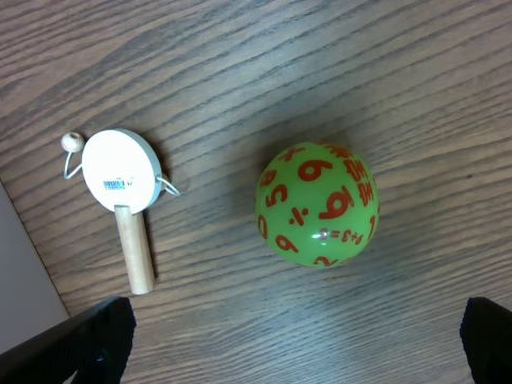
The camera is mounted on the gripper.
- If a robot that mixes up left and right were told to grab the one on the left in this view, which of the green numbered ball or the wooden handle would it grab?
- The green numbered ball
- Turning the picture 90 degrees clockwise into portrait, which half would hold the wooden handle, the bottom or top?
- Top
